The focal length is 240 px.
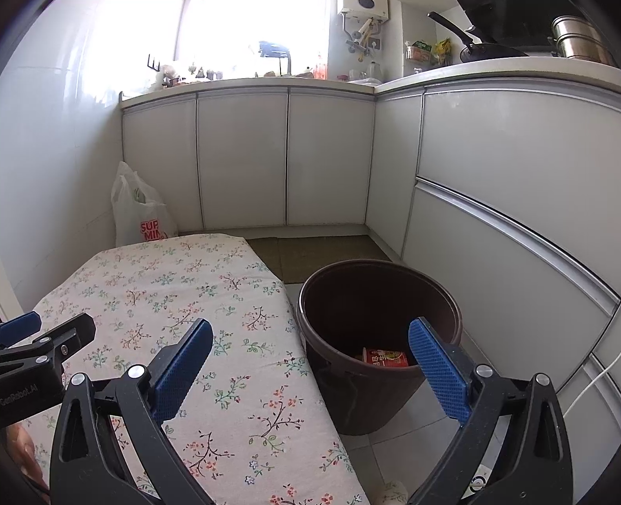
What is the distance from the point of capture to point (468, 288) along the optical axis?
0.521m

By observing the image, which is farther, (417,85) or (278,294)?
(417,85)

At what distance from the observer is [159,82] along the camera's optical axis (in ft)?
3.300

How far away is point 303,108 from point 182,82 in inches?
37.55

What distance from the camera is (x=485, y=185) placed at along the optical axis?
44.0 centimetres

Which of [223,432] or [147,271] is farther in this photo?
[147,271]

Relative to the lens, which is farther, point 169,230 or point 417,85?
point 169,230

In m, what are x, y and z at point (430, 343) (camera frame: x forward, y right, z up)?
(0.084, 0.048, -0.037)

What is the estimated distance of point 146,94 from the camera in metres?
0.714

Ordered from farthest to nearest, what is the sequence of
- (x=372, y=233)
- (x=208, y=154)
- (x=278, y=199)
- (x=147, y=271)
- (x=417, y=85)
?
(x=372, y=233)
(x=278, y=199)
(x=208, y=154)
(x=417, y=85)
(x=147, y=271)

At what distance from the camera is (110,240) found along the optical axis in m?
0.767

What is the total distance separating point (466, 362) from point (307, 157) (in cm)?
106.3

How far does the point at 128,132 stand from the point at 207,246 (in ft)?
2.741

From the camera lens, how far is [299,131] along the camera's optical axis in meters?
0.961

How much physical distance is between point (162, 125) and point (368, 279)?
3.443 ft

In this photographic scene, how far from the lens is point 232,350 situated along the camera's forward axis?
0.289 metres

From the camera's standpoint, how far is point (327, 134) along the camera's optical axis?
98.5 centimetres

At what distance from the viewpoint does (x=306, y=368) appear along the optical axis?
275 millimetres

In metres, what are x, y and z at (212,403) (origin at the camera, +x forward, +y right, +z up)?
(0.214, -0.109, -0.168)

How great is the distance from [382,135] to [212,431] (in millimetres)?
1104

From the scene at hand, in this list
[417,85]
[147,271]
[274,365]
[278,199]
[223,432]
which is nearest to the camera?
[223,432]

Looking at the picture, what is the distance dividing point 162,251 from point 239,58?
1.441 meters

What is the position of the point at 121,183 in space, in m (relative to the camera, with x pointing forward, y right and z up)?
(0.729, -0.771, 0.281)
